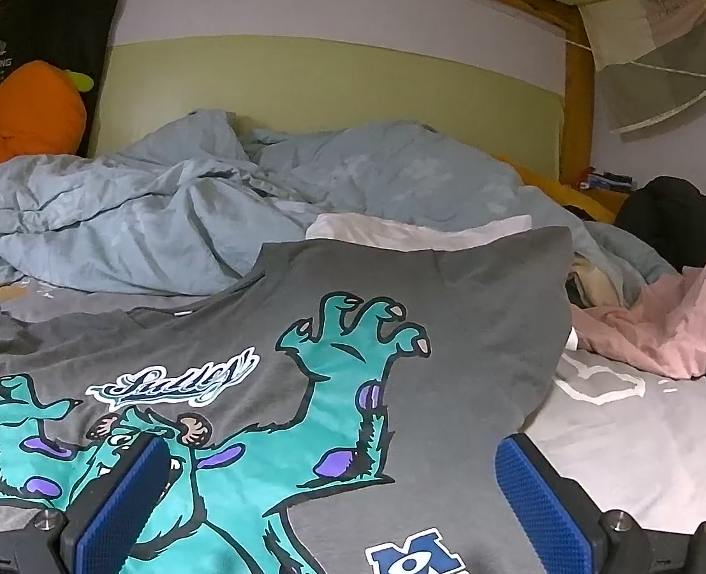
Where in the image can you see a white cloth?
(418, 231)

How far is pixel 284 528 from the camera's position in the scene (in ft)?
0.531

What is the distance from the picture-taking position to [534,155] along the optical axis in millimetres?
1163

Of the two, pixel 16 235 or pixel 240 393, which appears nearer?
pixel 240 393

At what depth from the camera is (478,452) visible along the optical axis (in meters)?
0.219

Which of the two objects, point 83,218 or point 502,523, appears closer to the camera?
point 502,523

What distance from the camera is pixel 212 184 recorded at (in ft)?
1.853

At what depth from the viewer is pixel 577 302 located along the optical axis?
19.48 inches

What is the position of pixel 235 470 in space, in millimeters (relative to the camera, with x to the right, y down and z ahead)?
(-65, 101, 193)

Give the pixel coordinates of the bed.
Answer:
(685,499)

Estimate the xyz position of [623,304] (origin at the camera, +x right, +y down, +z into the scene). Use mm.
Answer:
(380, 15, 456)

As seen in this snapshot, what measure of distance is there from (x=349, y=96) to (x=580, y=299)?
32.07 inches

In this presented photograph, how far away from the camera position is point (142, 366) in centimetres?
29.8

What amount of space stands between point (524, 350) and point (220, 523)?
23.5 cm

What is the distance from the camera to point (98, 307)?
43.4cm

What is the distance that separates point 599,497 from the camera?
0.609 feet

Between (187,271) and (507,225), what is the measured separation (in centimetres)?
41.3

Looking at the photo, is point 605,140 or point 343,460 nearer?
point 343,460

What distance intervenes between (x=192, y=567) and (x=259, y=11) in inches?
46.84
